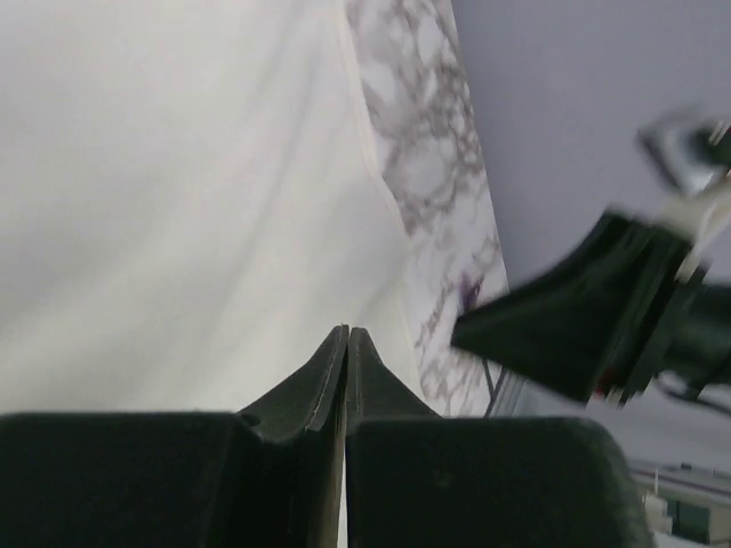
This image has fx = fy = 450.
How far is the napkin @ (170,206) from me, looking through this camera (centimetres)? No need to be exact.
21cm

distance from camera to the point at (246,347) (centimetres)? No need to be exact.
25cm

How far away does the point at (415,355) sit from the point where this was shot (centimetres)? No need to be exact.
41cm

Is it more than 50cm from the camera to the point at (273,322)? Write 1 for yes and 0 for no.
0

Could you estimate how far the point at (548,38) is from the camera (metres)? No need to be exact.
0.47m

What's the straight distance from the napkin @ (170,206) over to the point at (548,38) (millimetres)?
441mm

